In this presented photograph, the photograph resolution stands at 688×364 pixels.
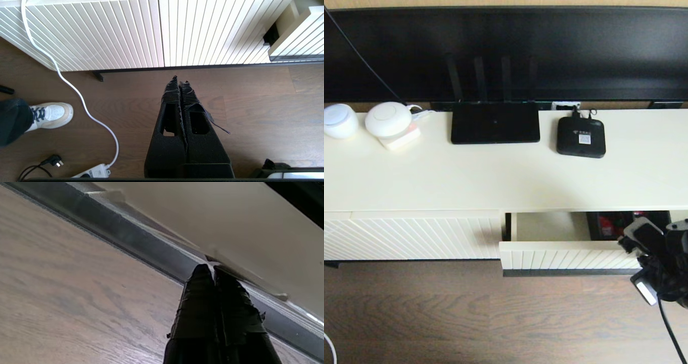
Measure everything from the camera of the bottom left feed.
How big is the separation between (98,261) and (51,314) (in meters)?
0.10

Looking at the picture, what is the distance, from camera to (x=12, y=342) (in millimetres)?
486

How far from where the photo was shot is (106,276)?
498 millimetres

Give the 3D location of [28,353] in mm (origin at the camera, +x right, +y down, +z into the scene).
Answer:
(-187, 113, 494)

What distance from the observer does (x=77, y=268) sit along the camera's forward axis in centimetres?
48.7

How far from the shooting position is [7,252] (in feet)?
1.51

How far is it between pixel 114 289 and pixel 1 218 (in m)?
0.17

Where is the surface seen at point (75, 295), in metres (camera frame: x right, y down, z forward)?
(-0.119, 0.032, 0.494)

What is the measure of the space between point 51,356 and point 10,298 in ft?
0.32

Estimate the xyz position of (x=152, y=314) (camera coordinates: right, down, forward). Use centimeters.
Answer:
(-1.4, 6.2, 52.6)

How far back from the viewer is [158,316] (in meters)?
0.53

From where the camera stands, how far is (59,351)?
50.4cm

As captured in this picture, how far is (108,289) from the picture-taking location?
50.3 centimetres

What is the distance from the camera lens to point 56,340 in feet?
1.64

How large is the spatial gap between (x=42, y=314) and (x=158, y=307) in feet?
0.53

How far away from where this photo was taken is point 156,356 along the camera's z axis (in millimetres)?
543
